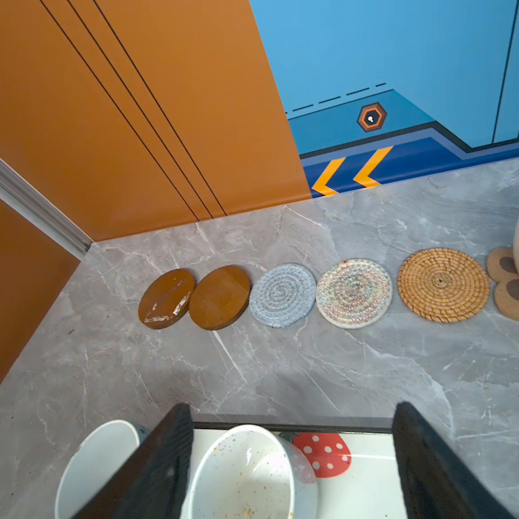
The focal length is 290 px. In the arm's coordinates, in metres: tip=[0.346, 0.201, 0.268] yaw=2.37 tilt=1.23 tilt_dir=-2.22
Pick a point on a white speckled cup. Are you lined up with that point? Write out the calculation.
White speckled cup: at (242, 476)
Going straight down, the gripper lands at: (381, 493)
Offset right in the picture: about -0.132 m
Offset up in the picture: about 0.015 m
Picture right, in the arm's axes = (cos(yaw), sin(yaw)) = (cos(2.37), sin(2.37)) = (-0.717, 0.697)
Picture up, in the arm's axes = (-sin(yaw), cos(yaw)) = (-0.697, -0.717)
Move = offset right * picture right + offset up * picture up = -0.132 * (-0.717, 0.697) + 0.015 * (-0.697, -0.717) = (0.084, -0.103) m
New position = tip + move = (0.346, 0.201) + (0.084, -0.103) = (0.430, 0.098) m
Length of the move = sqrt(0.084^2 + (-0.103)^2) = 0.133 m
Lined up (within 0.02 m)? 0.133 >= 0.02, so no
